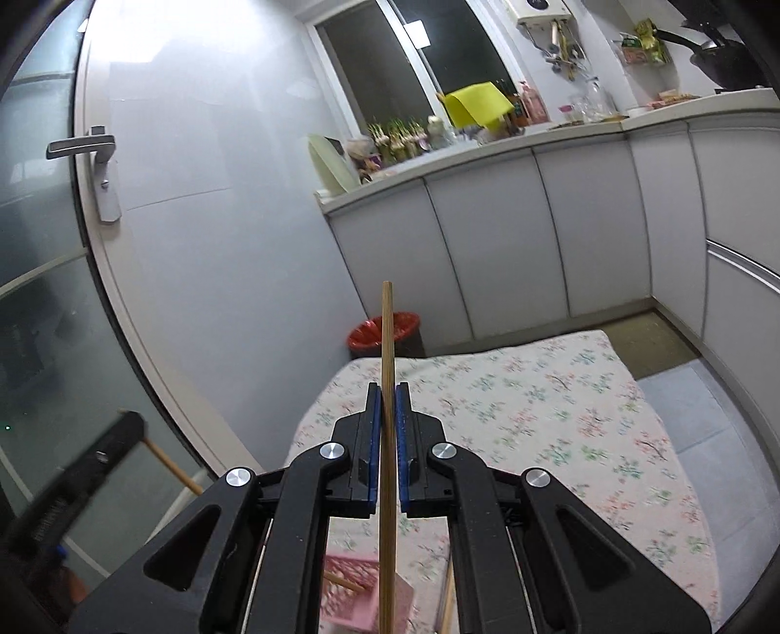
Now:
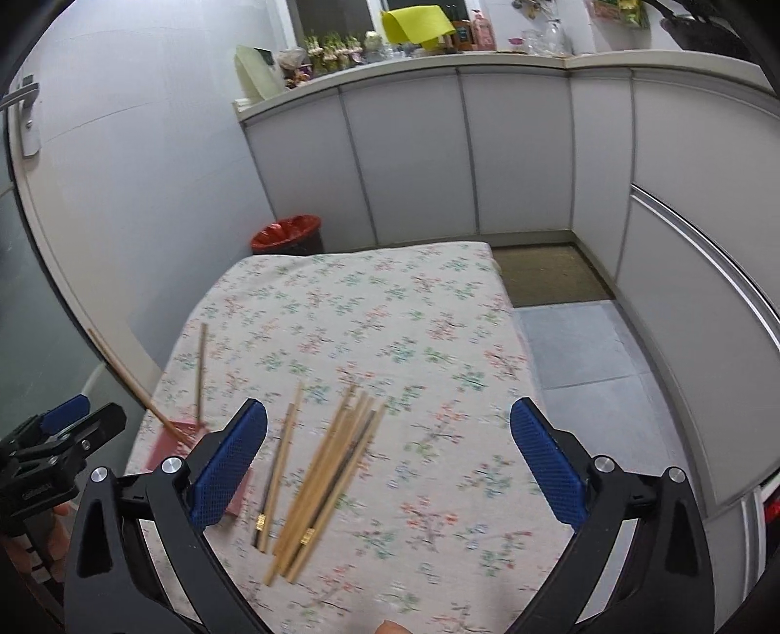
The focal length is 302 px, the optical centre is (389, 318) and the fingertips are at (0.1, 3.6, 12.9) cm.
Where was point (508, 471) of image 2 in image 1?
[673, 541]
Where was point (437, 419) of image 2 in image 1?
[607, 512]
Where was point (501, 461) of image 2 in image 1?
[667, 533]
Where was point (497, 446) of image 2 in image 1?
[662, 522]
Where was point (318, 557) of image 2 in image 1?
out of view
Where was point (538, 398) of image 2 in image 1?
[684, 472]
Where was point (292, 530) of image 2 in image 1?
out of view
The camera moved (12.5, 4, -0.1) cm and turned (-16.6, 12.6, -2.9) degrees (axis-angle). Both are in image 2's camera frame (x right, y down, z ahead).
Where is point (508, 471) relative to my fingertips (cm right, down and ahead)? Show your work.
Same point in image 1: (673, 541)
Lens distortion: too large to triangulate
Estimated depth ≈ 25.2 cm
Right of the camera ≈ 11.6 cm
Down from the camera ≈ 15.0 cm
Offset = (right, down, depth) - fingertips = (11.6, 15.0, 25.2) - (0.1, 3.6, 12.9) = (11.5, 11.4, 12.3) cm
Between the fingers? no
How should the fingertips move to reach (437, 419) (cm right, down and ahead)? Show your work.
Same point in image 1: (607, 512)
Lens distortion: too large to triangulate
Estimated depth ≈ 32.2 cm
Right of the camera ≈ 5.3 cm
Down from the camera ≈ 11.3 cm
Offset = (right, down, depth) - fingertips = (5.3, 11.3, 32.2) - (0.1, 3.6, 12.9) = (5.2, 7.7, 19.3) cm
Between the fingers? no
